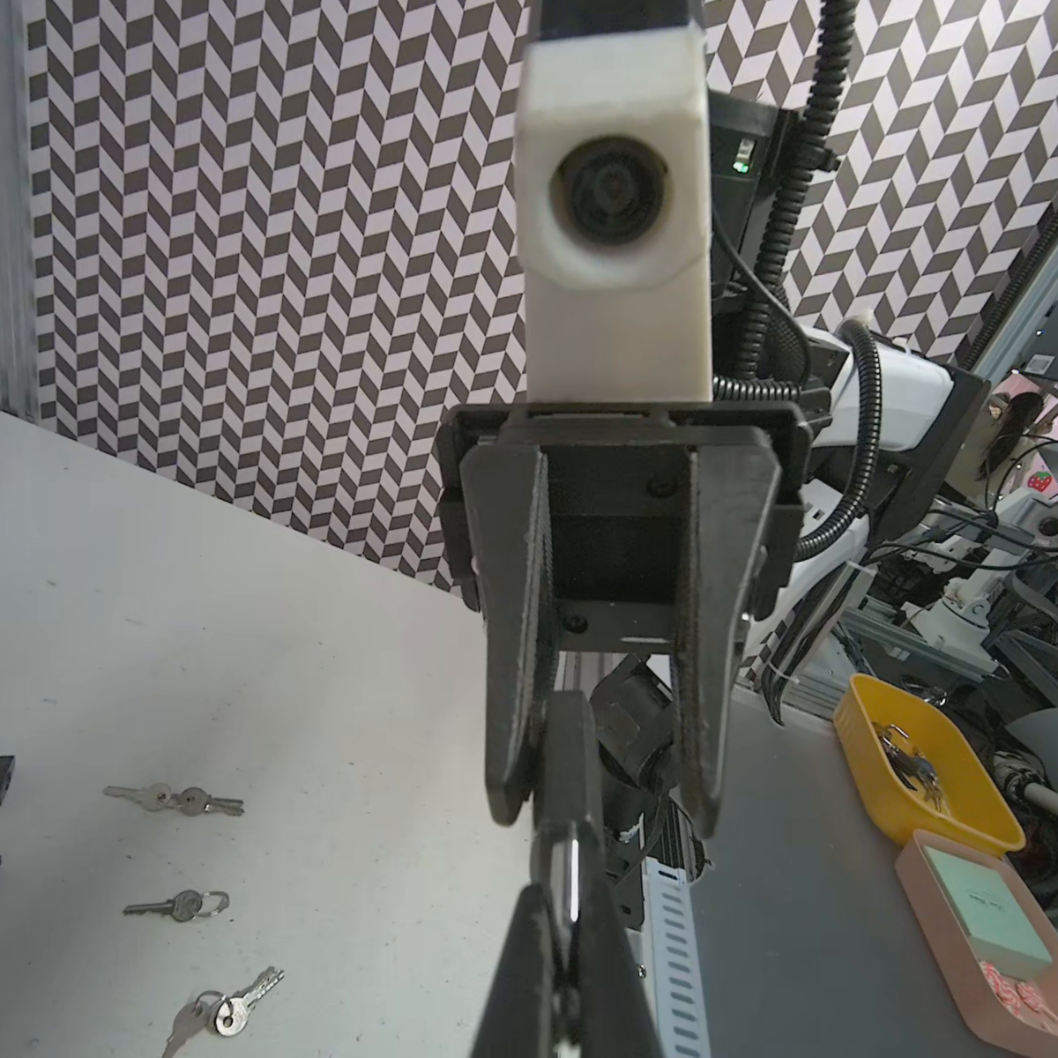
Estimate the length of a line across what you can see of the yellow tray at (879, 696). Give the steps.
Physical size ≈ 23.0 cm
Opposite edges: (852, 678), (960, 843)
Size in pixels = √((960 − 852)² + (843 − 678)²) = 197 px
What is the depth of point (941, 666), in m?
1.202
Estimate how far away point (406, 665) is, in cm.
59.4
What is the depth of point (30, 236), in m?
0.650
